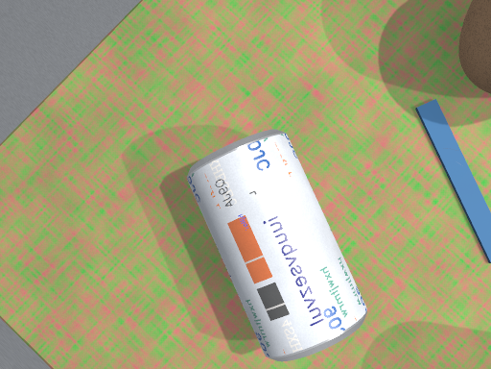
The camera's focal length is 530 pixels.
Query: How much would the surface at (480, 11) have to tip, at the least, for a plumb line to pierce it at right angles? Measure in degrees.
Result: 86
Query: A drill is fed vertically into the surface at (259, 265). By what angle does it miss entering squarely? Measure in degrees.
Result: 26
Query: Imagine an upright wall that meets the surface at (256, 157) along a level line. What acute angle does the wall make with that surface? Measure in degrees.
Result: 75
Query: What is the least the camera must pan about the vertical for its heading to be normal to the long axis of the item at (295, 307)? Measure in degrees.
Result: 66
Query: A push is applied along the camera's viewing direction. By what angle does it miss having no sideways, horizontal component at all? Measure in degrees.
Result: 5
